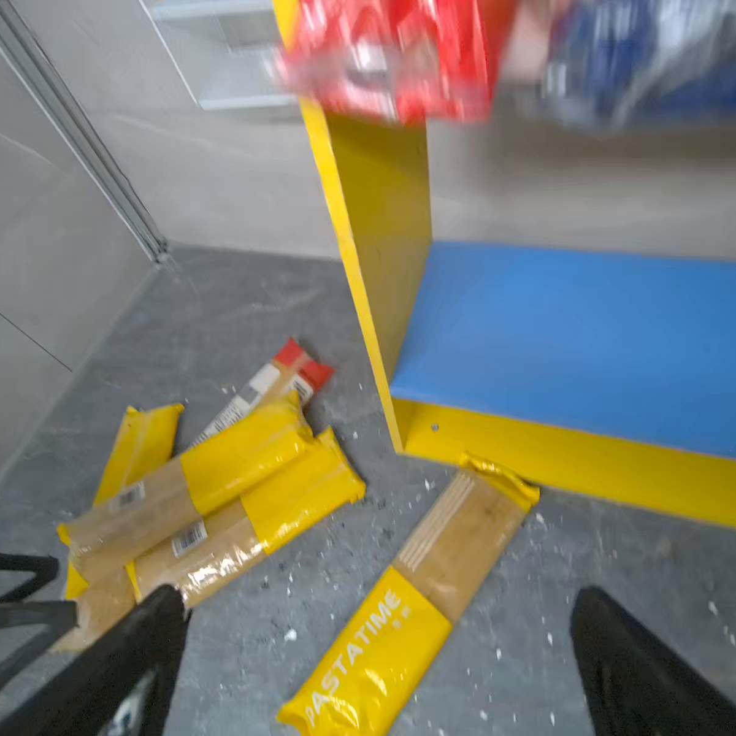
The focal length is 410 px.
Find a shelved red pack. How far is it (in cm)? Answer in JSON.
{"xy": [387, 59], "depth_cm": 13.9}
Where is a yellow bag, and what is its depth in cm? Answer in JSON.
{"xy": [371, 670], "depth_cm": 37.1}
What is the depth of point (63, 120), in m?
0.656
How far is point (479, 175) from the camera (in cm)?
56.0
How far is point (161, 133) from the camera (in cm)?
65.8
